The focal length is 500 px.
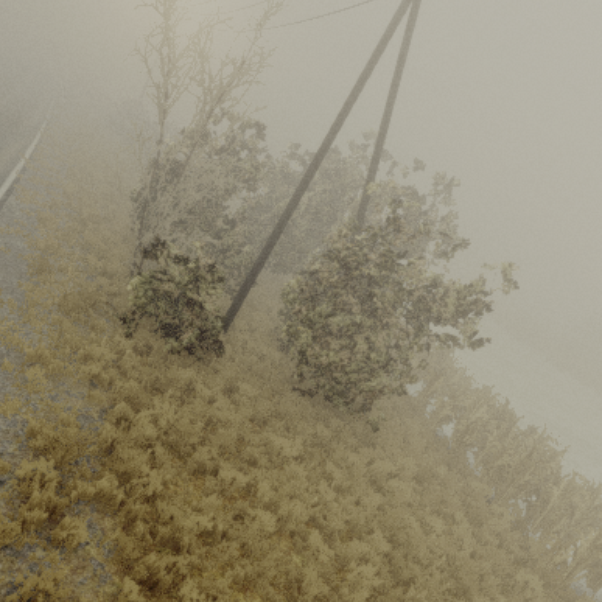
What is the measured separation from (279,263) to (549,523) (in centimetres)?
1322

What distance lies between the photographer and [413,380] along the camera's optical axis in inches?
484

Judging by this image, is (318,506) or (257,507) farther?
(318,506)

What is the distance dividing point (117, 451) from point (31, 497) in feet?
5.77

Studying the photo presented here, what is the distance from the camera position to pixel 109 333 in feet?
39.1

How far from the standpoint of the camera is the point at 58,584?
5686 millimetres

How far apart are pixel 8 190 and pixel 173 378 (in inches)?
451

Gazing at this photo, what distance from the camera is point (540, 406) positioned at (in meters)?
28.1

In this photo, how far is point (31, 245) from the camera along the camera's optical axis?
47.1 feet

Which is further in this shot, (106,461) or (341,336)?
(341,336)

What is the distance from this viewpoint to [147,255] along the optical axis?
1154 centimetres

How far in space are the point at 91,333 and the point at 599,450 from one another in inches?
1000

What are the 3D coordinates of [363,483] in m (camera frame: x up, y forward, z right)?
(-3.82, 10.18, 1.30)

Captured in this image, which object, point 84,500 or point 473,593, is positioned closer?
point 84,500

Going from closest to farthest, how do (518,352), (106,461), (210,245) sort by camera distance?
(106,461)
(210,245)
(518,352)

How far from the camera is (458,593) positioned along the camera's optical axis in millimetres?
8770

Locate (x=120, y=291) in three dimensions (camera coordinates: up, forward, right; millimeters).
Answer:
(229, 14156, -5123)

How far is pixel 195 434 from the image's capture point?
30.3ft

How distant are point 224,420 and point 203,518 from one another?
10.8 feet

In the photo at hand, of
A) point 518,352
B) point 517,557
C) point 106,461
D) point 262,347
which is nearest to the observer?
point 106,461

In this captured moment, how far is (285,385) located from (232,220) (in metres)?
6.46

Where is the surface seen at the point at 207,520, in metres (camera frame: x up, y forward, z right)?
(-3.34, 7.36, -1.42)

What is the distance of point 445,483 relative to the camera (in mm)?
12681
